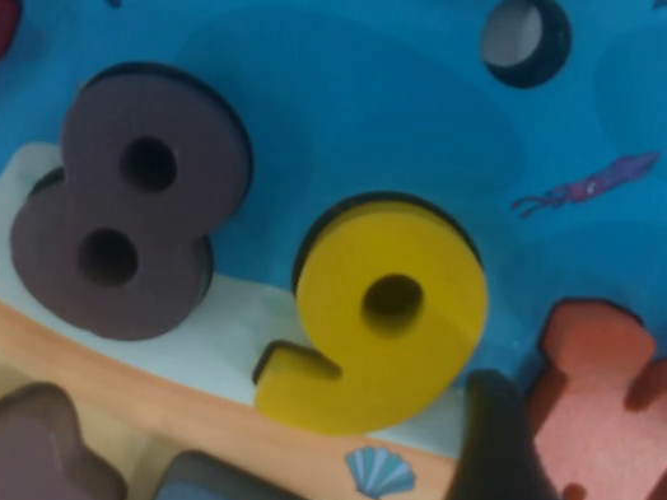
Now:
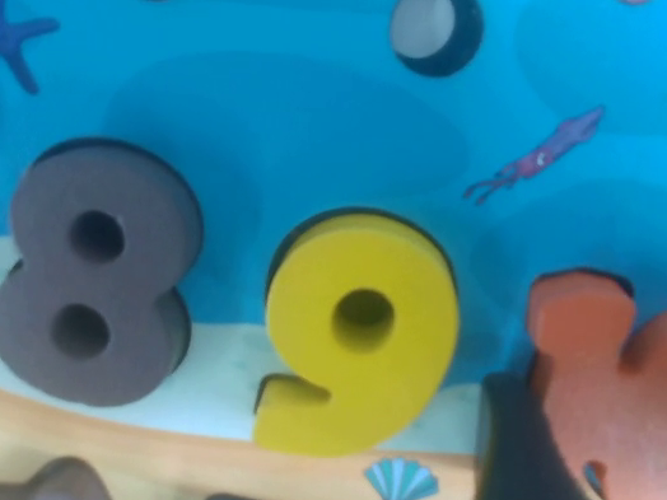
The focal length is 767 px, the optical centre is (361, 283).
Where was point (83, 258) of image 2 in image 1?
[128, 183]
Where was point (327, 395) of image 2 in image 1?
[339, 372]
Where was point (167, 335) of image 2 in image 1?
[193, 278]
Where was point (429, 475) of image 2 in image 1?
[408, 471]
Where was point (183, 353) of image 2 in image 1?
[199, 301]
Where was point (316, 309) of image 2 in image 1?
[348, 284]
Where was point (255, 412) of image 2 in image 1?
[256, 376]
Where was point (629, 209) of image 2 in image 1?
[659, 253]
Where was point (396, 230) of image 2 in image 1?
[444, 224]
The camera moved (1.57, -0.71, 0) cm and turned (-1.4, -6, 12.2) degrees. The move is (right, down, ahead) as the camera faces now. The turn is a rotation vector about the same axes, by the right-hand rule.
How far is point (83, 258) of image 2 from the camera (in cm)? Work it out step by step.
In image 1: (128, 183)
Lens distortion: small
With the camera's turn undone = (128, 183) rotated by (1.4, 6, -12.2) degrees = (195, 209)
Disparity in x = 195 - 83 = 112 px
Pixels from centre = 195 - 361 = -166 px
Depth = (focal length * move right - pixels from centre * move ahead) / disparity = (767 * 1.57 - (-166) * 0) / 112 = (1204.19 - 0) / 112 = 1204.19 / 112 = 10.8 cm
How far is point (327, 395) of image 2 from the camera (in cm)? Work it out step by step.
In image 1: (339, 372)
Lens distortion: small
With the camera's turn undone = (339, 372) rotated by (1.4, 6, -12.2) degrees = (436, 348)
Disparity in x = 436 - 327 = 109 px
Pixels from centre = 436 - 361 = 75 px
Depth = (focal length * move right - pixels from centre * move ahead) / disparity = (767 * 1.57 - 75 * 0) / 109 = (1204.19 - 0) / 109 = 1204.19 / 109 = 11.0 cm
